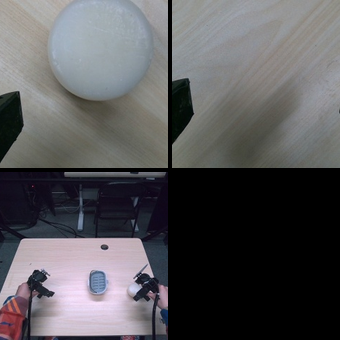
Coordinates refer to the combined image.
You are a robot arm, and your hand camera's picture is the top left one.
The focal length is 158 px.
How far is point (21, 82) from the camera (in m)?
0.14
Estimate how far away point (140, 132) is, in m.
0.15
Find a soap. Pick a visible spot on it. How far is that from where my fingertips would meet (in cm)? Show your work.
Where the fingertips would meet: pixel (96, 96), depth ≈ 11.2 cm
Soap: pixel (100, 49), depth ≈ 9.7 cm
Forward = object depth − fingertip depth = 9.7 − 11.2 = -1.5 cm
Right of the fingertips ≈ 0.1 cm
Down from the fingertips ≈ -2.9 cm
Distance = √(forward² + right² + down²) = √((-1.5)² + 0.1² + (-2.9)²) = 3.3 cm
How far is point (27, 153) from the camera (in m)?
0.15
